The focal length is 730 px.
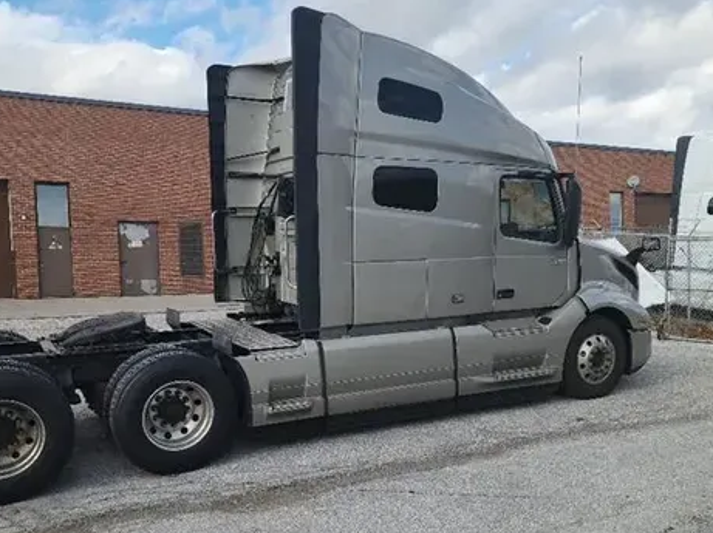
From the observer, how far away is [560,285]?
794 centimetres

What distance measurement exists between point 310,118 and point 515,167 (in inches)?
95.4

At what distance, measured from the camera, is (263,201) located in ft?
26.4

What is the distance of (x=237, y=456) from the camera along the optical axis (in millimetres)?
6117

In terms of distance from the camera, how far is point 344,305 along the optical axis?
6538 mm

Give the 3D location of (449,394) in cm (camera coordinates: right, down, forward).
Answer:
(91, 126, 710)

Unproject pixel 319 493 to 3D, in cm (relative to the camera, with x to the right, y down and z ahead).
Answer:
(-27, 165, 521)

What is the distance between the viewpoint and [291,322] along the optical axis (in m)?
7.30

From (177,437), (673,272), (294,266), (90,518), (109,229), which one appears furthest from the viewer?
(109,229)

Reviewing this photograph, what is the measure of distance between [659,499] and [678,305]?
10.9m

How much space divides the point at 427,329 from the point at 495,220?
135 cm

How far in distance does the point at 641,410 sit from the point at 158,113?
18845mm

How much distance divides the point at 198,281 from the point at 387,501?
19.2 m

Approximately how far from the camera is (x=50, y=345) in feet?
20.6

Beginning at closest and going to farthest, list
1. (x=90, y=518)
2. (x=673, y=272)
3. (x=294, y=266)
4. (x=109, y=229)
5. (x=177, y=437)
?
(x=90, y=518) < (x=177, y=437) < (x=294, y=266) < (x=673, y=272) < (x=109, y=229)

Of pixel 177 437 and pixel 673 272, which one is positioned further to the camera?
pixel 673 272

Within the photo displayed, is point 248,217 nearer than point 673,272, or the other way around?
point 248,217

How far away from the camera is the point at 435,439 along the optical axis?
657 centimetres

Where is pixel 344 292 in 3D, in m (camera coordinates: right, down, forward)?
(-0.11, 0.24, 6.52)

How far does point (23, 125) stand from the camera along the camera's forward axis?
21.0m

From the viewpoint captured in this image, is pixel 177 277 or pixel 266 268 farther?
pixel 177 277

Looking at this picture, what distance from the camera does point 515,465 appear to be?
228 inches

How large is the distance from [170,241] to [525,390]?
1726 centimetres
